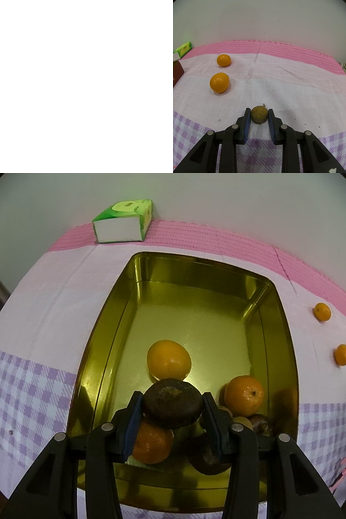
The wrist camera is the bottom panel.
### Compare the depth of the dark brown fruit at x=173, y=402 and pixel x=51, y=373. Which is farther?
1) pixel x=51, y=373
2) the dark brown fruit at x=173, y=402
1

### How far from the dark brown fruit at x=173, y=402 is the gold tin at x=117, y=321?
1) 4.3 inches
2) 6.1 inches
1

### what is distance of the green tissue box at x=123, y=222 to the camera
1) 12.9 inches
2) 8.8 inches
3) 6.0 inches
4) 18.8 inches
2

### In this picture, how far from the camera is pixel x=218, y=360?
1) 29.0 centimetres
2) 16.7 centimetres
2

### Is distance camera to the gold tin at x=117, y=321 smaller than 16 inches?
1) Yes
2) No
1

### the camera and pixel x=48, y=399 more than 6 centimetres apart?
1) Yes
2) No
1

